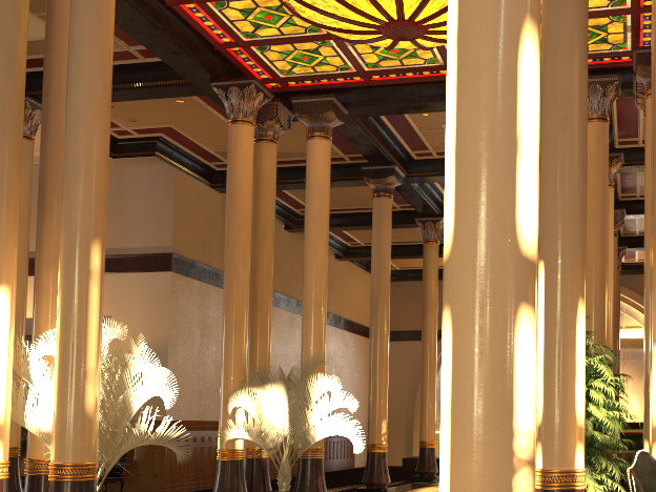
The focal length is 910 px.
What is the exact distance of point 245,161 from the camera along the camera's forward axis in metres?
13.0

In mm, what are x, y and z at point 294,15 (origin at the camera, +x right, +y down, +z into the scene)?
(-382, -2635, 11228)

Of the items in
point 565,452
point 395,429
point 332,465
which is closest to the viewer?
point 565,452

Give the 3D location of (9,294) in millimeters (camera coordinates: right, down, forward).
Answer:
(-2636, 439, 8110)

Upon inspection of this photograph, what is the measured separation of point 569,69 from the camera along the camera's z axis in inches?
266

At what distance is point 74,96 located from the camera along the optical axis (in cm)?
807

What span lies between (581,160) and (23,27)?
497 cm

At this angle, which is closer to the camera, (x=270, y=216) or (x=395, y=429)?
(x=270, y=216)

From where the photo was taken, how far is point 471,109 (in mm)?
3331

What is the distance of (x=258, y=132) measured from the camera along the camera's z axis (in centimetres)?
1384

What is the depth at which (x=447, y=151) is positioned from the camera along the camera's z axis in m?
3.42

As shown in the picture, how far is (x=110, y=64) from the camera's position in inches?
325

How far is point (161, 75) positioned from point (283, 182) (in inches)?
202

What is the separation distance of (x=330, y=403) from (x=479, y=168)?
9463 millimetres

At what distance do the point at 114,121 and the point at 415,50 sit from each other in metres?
5.76

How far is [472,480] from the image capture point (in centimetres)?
306

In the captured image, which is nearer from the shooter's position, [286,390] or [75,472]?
[75,472]

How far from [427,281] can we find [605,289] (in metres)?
8.62

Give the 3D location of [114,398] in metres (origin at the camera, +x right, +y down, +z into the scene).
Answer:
(-1.85, 1.36, 8.26)

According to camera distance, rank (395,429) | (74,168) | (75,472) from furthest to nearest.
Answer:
(395,429), (74,168), (75,472)

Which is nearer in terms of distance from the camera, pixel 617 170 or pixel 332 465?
pixel 617 170

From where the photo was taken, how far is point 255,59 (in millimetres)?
12962

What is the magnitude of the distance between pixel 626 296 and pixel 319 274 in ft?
54.6
